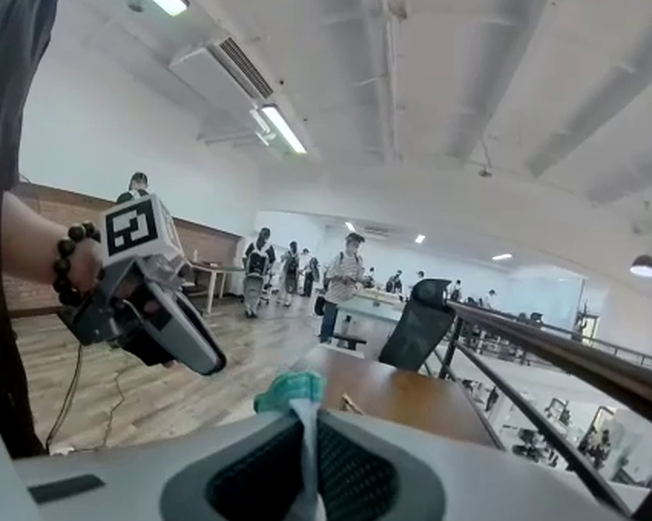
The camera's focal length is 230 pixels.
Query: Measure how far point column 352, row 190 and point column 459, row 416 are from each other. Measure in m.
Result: About 4.189 meters.
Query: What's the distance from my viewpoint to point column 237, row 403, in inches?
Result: Estimated at 53.4 inches.
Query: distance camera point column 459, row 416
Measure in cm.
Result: The depth is 52.5 centimeters.
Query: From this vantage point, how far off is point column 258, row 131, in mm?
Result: The camera is 2882 millimeters from point column 258, row 131.
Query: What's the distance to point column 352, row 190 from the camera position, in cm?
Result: It's roughly 432.9 centimeters from the lens.
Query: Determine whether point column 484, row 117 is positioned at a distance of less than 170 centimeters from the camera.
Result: no
